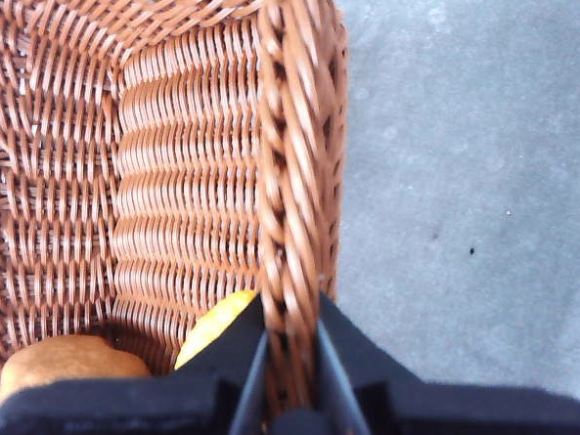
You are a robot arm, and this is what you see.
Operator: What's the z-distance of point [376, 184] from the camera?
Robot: Depth: 32.0 centimetres.
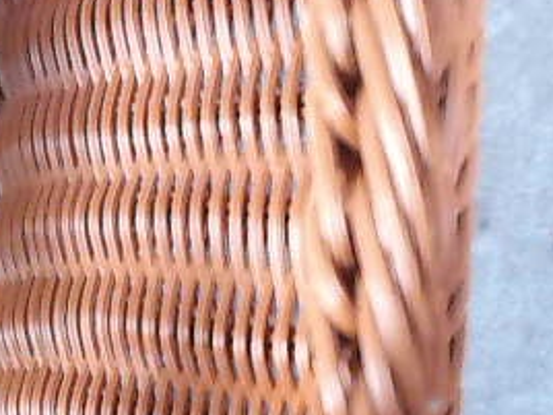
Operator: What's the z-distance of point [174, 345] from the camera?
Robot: Depth: 21.1 centimetres.
